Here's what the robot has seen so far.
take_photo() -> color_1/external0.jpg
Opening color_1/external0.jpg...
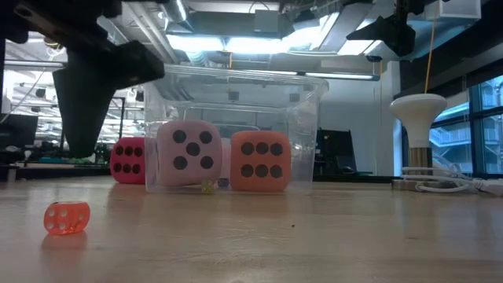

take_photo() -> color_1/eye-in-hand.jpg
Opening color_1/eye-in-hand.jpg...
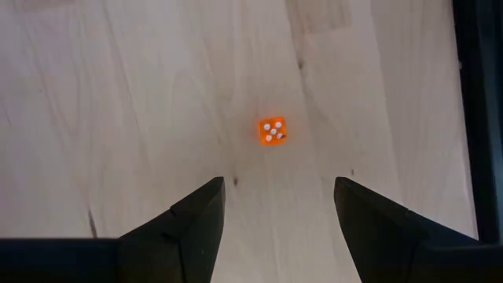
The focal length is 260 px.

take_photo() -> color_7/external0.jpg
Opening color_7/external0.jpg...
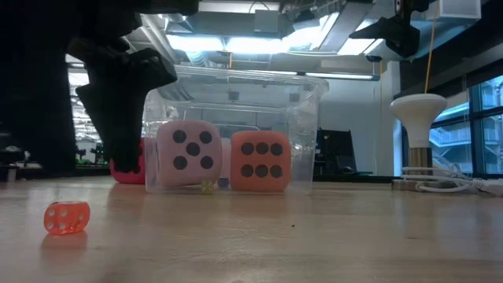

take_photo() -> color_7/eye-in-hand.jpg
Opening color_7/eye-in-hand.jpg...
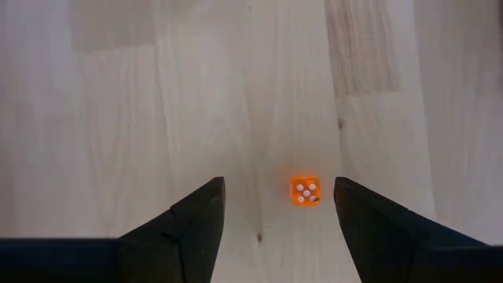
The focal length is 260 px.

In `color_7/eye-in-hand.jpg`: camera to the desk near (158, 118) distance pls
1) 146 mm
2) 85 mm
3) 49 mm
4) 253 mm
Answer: 1
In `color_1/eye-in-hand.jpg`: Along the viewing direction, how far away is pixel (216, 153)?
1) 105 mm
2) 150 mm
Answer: 2
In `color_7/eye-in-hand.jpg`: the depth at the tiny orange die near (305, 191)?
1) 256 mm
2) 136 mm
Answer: 2
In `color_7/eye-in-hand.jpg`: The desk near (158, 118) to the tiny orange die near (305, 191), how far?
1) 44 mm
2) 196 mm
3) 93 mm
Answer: 3
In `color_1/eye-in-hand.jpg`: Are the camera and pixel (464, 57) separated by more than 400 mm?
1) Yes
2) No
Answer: 2
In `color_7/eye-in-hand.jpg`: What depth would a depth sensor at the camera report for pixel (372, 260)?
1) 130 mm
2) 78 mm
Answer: 2
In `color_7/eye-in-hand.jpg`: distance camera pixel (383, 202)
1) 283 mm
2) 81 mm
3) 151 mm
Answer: 2
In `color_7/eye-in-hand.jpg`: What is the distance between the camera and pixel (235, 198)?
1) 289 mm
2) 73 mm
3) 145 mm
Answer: 3
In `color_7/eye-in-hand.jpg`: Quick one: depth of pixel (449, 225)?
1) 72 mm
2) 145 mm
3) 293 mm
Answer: 2
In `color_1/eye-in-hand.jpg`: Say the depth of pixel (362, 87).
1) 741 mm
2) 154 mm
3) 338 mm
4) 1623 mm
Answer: 2
